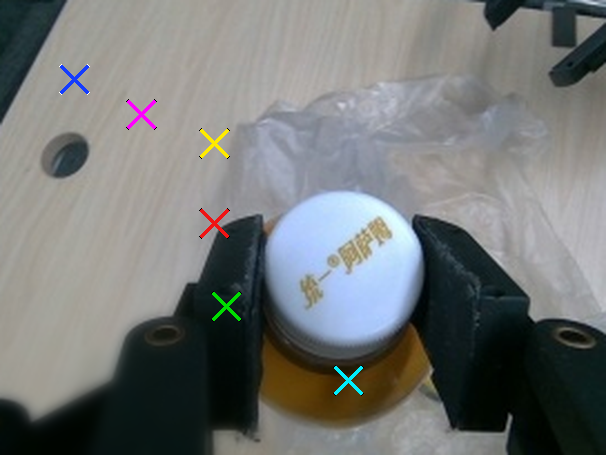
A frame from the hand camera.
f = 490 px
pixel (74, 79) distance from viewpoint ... 497 millimeters
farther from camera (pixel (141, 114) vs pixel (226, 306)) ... pixel (141, 114)
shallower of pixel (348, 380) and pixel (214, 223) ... pixel (348, 380)
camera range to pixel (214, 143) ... 452 millimeters
